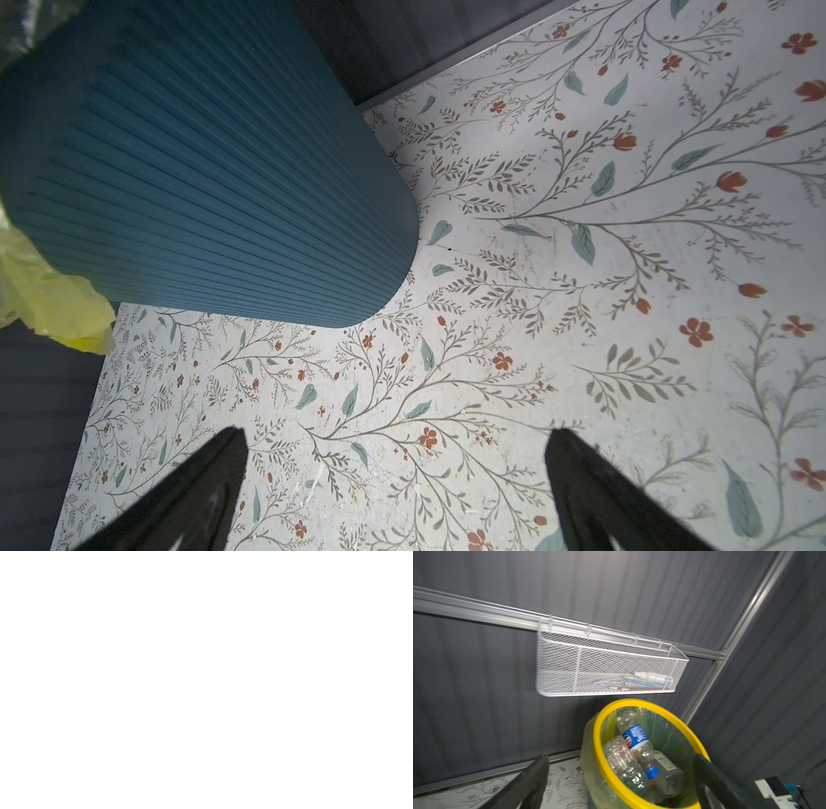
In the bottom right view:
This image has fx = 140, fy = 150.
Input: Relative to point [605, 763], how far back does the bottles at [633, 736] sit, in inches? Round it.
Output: The gap is 5 inches.
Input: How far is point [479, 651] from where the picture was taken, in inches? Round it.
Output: The depth is 12 inches.
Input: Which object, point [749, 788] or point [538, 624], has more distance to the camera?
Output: Point [749, 788] is more distant.
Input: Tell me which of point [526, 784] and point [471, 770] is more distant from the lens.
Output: Looks like point [471, 770].
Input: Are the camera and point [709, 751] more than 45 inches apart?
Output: No.
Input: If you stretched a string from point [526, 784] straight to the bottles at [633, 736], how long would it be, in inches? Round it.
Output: Just about 13 inches.
